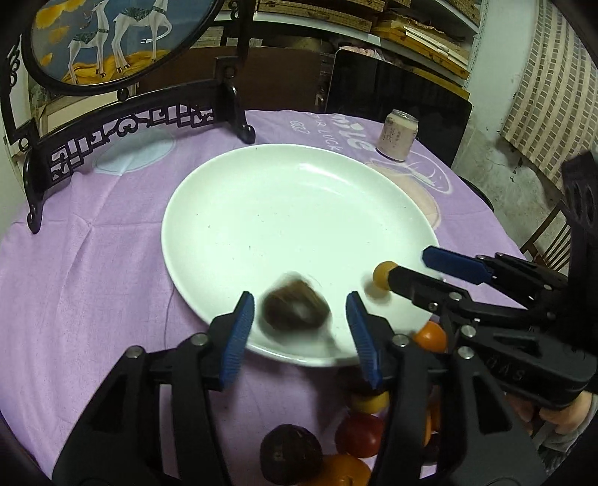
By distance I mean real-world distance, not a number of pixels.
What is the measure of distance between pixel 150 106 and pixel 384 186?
1.151ft

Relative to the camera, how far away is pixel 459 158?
125.4cm

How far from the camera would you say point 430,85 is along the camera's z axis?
0.855 m

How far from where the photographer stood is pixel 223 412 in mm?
107

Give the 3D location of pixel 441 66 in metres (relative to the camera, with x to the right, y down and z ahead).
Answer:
(0.836, -0.999, 0.865)

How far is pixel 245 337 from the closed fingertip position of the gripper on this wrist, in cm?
4.4

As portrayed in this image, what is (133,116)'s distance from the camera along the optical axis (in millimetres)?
240

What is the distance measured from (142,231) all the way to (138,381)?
184 millimetres

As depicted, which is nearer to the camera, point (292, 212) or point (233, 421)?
point (233, 421)

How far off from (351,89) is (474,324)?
3.486 feet

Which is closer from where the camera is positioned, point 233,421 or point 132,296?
point 233,421

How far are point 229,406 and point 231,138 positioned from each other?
1.200 feet

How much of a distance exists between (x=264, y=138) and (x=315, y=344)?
1.070 feet

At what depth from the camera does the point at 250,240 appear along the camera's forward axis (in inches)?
7.89

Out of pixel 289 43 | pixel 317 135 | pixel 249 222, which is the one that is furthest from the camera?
pixel 289 43

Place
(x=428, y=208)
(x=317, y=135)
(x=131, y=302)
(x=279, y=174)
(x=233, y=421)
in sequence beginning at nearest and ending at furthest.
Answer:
1. (x=233, y=421)
2. (x=131, y=302)
3. (x=279, y=174)
4. (x=428, y=208)
5. (x=317, y=135)

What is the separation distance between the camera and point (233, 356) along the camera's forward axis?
0.250ft

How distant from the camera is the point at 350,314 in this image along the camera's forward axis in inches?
4.20

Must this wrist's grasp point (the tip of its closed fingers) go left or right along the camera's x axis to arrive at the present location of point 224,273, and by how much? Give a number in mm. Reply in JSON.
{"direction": "left", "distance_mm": 57}

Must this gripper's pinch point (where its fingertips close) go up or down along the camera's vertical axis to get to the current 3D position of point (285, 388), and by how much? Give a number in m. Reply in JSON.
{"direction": "down", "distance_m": 0.065}

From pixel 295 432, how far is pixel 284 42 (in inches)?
47.57

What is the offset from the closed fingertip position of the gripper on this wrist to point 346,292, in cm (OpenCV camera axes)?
(3.9, 1.0, 4.9)

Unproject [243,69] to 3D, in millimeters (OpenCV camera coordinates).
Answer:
(-236, -718, 774)

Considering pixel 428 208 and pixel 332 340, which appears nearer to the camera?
pixel 332 340

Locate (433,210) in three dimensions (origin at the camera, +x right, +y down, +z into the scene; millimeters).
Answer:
(199, -40, 296)

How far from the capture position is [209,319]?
115 mm

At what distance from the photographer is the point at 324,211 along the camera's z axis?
0.244 metres
